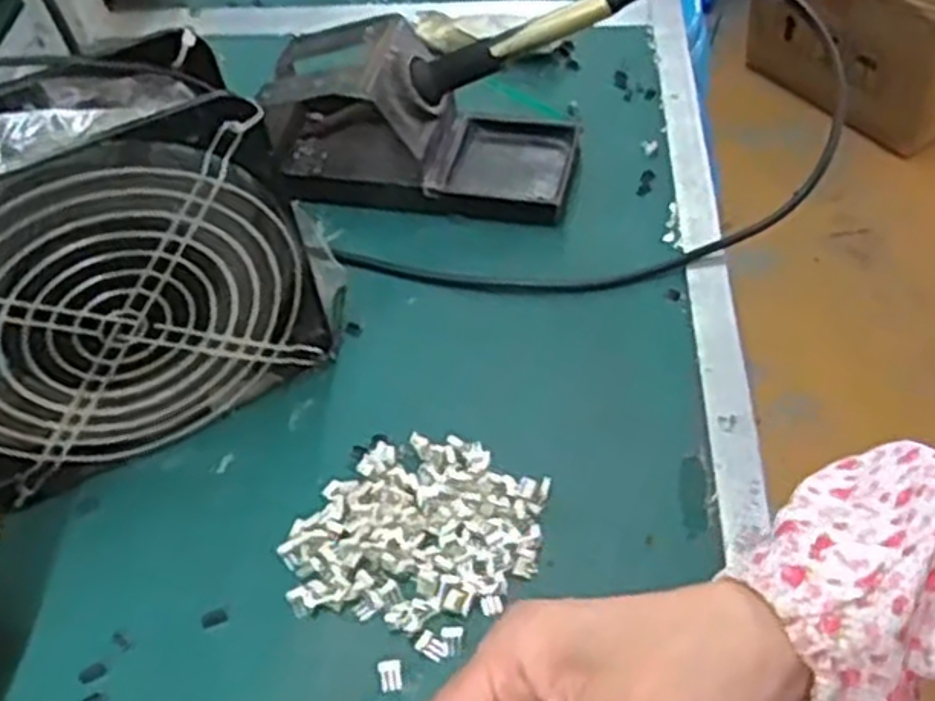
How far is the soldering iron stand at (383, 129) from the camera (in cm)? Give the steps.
Edge pixels: (259, 101), (578, 133)
Actual size: about 16.5 cm
Apparent size = sqrt((578 - 259)^2 + (133 - 101)^2) = 321 px
Focal length: about 980 px
Distance = focal length * actual size / apparent size = 980 * 16.5 / 321 = 50.4 cm
